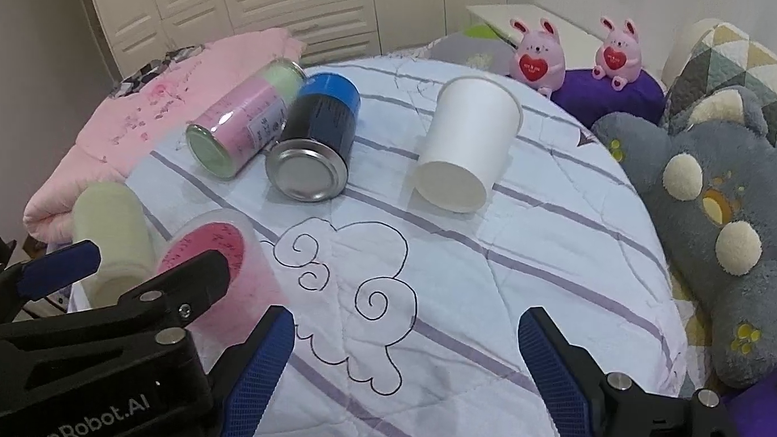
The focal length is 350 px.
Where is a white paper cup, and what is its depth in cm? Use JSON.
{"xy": [478, 117], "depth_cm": 23.1}
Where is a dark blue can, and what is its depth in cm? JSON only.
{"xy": [308, 163], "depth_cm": 24.3}
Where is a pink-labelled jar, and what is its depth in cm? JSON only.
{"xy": [245, 120], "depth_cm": 28.9}
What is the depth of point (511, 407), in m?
0.157
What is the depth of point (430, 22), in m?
1.785
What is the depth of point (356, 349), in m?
0.189
